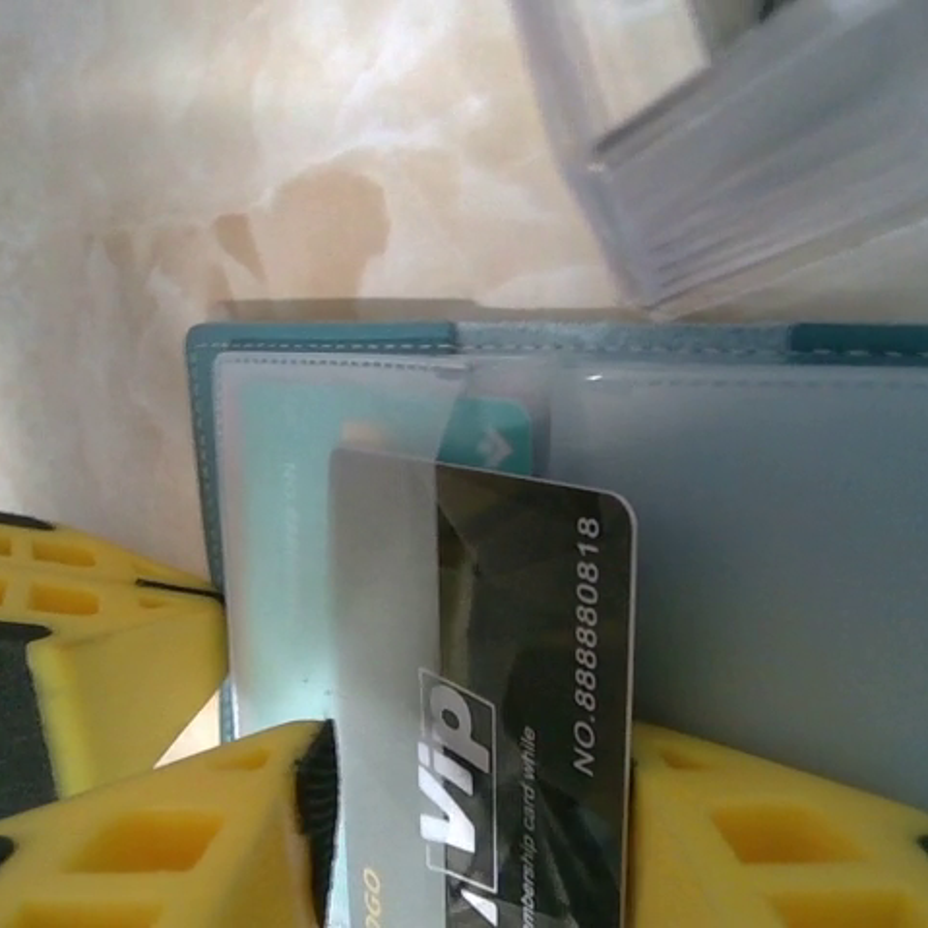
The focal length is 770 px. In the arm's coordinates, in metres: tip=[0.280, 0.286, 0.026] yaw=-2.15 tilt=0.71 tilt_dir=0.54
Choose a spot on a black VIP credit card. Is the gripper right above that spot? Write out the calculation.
Black VIP credit card: at (522, 618)
Going straight down, the gripper lands at: (474, 755)
Offset right in the picture ≈ 0.007 m
Offset up in the picture ≈ 0.020 m
Picture right, in the arm's axes = (cos(yaw), sin(yaw)) = (cos(-2.15), sin(-2.15)) = (-0.547, -0.837)
Picture up, in the arm's axes = (-sin(yaw), cos(yaw)) = (0.837, -0.547)
Move = offset right × picture right + offset up × picture up = 0.007 × (-0.547, -0.837) + 0.020 × (0.837, -0.547) = (0.013, -0.017) m
Goal = tip + move = (0.280, 0.286) + (0.013, -0.017) = (0.293, 0.269) m
Distance to move = √(0.013² + (-0.017)²) = 0.021 m
Lined up (within 0.02 m)? 0.021 ≥ 0.02, so no
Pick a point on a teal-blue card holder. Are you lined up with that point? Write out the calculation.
Teal-blue card holder: at (851, 580)
Going straight down, the gripper lands at: (474, 755)
Offset right in the picture ≈ 0.038 m
Offset up in the picture ≈ 0.027 m
Picture right, in the arm's axes = (cos(yaw), sin(yaw)) = (cos(-2.15), sin(-2.15)) = (-0.547, -0.837)
Picture up, in the arm's axes = (-sin(yaw), cos(yaw)) = (0.837, -0.547)
Move = offset right × picture right + offset up × picture up = 0.038 × (-0.547, -0.837) + 0.027 × (0.837, -0.547) = (0.002, -0.047) m
Goal = tip + move = (0.280, 0.286) + (0.002, -0.047) = (0.282, 0.239) m
Distance to move = √(0.002² + (-0.047)²) = 0.047 m
Lined up (within 0.02 m)? 0.047 ≥ 0.02, so no
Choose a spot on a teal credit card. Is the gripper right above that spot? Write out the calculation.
Teal credit card: at (493, 434)
Going straight down, the gripper lands at: (474, 755)
Offset right in the picture ≈ -0.003 m
Offset up in the picture ≈ 0.040 m
Picture right, in the arm's axes = (cos(yaw), sin(yaw)) = (cos(-2.15), sin(-2.15)) = (-0.547, -0.837)
Picture up, in the arm's axes = (-sin(yaw), cos(yaw)) = (0.837, -0.547)
Move = offset right × picture right + offset up × picture up = -0.003 × (-0.547, -0.837) + 0.040 × (0.837, -0.547) = (0.035, -0.019) m
Goal = tip + move = (0.280, 0.286) + (0.035, -0.019) = (0.315, 0.267) m
Distance to move = √(0.035² + (-0.019)²) = 0.040 m
Lined up (within 0.02 m)? 0.040 ≥ 0.02, so no
